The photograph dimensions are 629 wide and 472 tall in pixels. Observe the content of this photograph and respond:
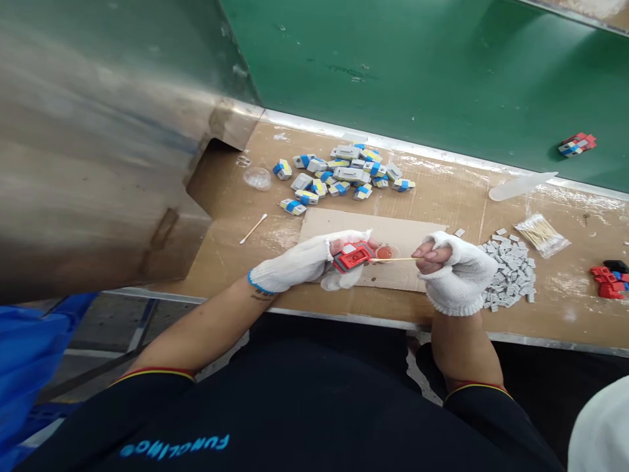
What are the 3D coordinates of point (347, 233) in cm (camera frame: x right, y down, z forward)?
(4.0, -0.3, 24.1)

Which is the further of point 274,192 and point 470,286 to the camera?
point 274,192

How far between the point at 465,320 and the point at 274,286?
0.800 feet

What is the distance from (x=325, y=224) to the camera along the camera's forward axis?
13.24 inches

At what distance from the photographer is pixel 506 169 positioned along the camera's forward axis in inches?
13.24

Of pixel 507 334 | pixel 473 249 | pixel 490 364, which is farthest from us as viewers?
pixel 507 334

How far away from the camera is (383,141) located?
1.185 feet

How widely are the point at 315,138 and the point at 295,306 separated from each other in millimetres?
374

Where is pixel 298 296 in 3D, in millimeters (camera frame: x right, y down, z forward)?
(-23, 124, 326)

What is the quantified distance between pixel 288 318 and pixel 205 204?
0.265 metres

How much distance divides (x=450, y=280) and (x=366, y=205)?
0.702 ft

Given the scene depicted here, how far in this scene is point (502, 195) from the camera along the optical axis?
1.007 ft

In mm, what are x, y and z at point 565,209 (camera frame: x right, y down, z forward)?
(494, -71, 314)

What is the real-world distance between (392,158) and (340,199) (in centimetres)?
14.1

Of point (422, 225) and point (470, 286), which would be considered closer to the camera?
point (470, 286)

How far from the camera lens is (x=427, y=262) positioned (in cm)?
17.7

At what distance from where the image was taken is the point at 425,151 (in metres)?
0.354

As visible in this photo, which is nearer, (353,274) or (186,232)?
(353,274)

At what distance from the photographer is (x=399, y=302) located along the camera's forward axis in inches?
12.29

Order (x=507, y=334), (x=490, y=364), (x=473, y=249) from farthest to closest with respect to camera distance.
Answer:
(x=507, y=334) → (x=490, y=364) → (x=473, y=249)

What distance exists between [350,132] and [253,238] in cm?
29.8

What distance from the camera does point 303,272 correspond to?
23.3cm

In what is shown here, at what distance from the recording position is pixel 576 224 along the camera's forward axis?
308mm
